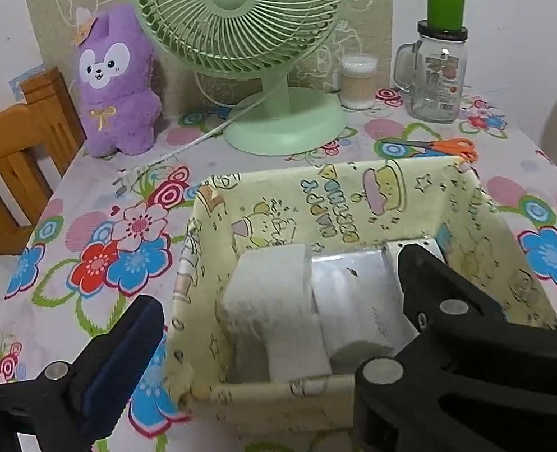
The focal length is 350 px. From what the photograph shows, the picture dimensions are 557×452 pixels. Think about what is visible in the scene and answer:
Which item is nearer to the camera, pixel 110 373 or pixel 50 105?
pixel 110 373

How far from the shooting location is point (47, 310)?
0.290 meters

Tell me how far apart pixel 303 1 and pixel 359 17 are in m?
0.257

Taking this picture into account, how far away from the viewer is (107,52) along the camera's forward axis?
0.399 meters

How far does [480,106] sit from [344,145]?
0.898 feet

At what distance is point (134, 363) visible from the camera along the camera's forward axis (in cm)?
9.1

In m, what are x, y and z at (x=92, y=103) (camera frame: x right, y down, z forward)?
(-0.269, -0.169, 0.419)

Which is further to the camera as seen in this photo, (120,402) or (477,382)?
(120,402)

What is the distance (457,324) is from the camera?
6.5cm

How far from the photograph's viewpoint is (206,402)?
13.0cm

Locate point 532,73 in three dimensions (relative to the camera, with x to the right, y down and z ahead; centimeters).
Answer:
(53.5, -31.7, 53.1)

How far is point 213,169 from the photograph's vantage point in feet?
1.380

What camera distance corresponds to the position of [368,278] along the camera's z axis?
10.05 inches

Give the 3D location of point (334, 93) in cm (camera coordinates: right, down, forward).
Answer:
(9.1, -21.8, 53.5)

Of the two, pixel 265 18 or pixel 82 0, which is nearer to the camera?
pixel 265 18

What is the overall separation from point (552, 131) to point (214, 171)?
810mm

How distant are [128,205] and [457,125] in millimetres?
463

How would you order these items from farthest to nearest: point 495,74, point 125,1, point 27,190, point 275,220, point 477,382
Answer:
point 27,190
point 495,74
point 125,1
point 275,220
point 477,382

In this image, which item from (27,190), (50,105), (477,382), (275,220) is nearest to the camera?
(477,382)

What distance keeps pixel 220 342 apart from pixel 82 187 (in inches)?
14.07

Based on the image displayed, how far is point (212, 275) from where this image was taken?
0.714 ft

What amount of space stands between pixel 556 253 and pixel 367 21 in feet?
1.431

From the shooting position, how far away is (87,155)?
494mm
